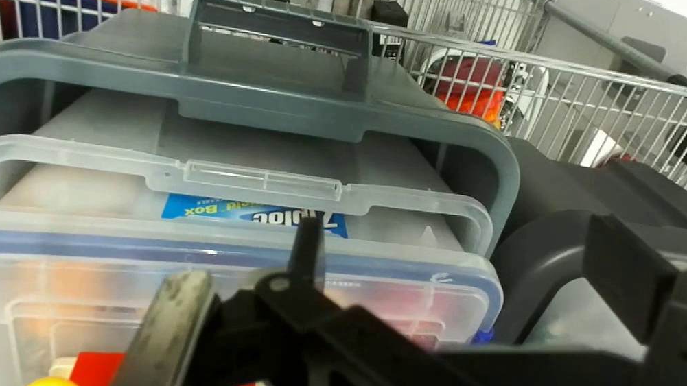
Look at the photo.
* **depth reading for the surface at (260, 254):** 0.326 metres
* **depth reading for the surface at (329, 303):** 0.102 metres
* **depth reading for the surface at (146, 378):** 0.086 metres
